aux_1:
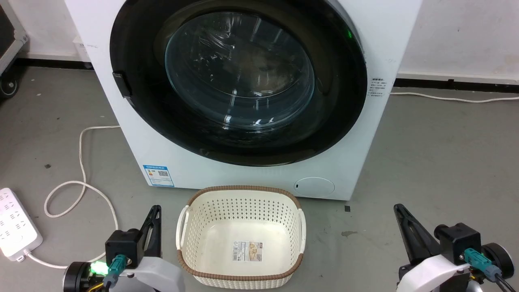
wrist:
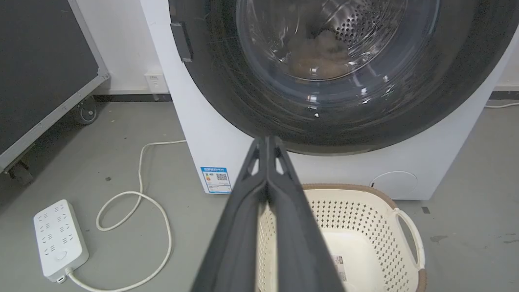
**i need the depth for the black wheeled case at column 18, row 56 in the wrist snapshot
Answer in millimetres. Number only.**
725

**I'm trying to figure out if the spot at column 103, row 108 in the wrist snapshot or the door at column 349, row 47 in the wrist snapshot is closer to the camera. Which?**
door at column 349, row 47 in the wrist snapshot

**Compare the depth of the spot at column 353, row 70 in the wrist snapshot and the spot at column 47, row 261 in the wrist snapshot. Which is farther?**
spot at column 47, row 261 in the wrist snapshot

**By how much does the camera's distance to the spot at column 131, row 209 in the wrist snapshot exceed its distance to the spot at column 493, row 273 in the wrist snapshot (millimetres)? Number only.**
232

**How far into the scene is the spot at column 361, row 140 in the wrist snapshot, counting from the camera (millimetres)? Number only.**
442

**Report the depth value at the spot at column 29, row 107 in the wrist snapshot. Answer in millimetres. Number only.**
775

